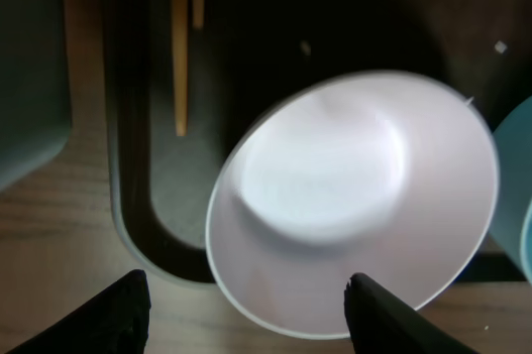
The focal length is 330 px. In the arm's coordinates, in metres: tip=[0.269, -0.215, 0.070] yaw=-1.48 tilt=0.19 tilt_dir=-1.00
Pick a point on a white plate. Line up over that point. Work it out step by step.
White plate: pixel (354, 192)
Going straight down, the gripper lands at: (227, 211)
Error right in the image ≈ 0.071 m
Error up in the image ≈ -0.006 m, ignoring height (the point only appears above the landing spot because of the viewpoint)
Image right, in the arm's axes = (cos(yaw), sin(yaw)) = (cos(-1.48), sin(-1.48)) = (0.091, -0.996)
Image up, in the arm's axes = (-sin(yaw), cos(yaw)) = (0.996, 0.091)
Move = error right · image right + error up · image up = 0.071 · (0.091, -0.996) + (-0.006) · (0.996, 0.091) = (0.000, -0.071) m
Goal = tip + move = (0.269, -0.215) + (0.000, -0.071) = (0.269, -0.286) m
Distance to move = √(0.000² + (-0.071)²) = 0.071 m
Lined up before moving (within 0.02 m)? 0.071 ≥ 0.02, so no
